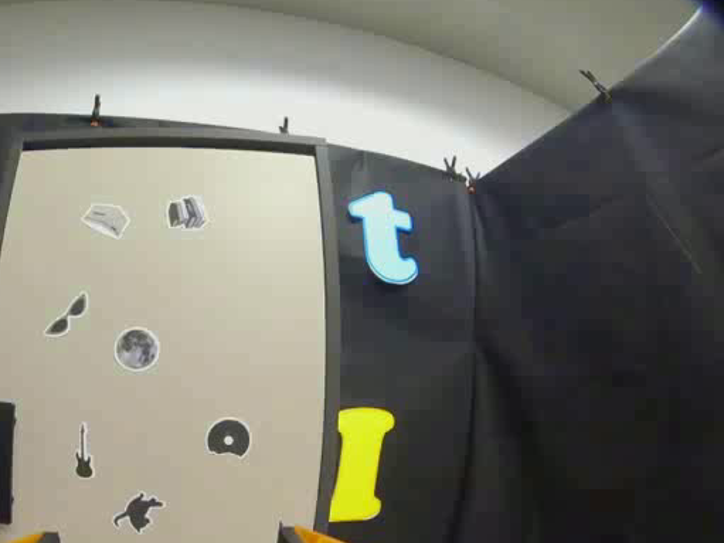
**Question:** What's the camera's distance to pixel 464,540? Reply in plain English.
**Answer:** Pixel 464,540 is at a depth of 96.3 centimetres.

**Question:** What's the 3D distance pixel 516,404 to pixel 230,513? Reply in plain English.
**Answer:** Pixel 516,404 and pixel 230,513 are 80.5 centimetres apart.

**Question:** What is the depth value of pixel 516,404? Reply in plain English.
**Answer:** Looking through the camera, pixel 516,404 is about 100.0 centimetres away.

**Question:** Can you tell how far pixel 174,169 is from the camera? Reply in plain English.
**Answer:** In camera coordinates, pixel 174,169 has a depth of 47.7 centimetres.

